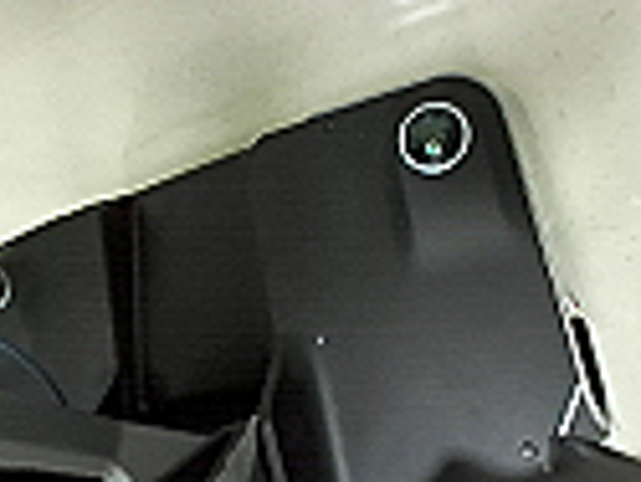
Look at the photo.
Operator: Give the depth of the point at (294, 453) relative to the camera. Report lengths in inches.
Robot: 14.3 in
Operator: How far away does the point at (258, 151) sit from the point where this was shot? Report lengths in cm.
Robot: 42.5 cm
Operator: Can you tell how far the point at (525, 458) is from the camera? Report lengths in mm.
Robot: 315 mm
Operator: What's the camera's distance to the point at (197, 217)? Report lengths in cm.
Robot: 50.4 cm
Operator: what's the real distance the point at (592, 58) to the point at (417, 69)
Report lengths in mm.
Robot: 211 mm
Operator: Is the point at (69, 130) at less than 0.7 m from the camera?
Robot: nope
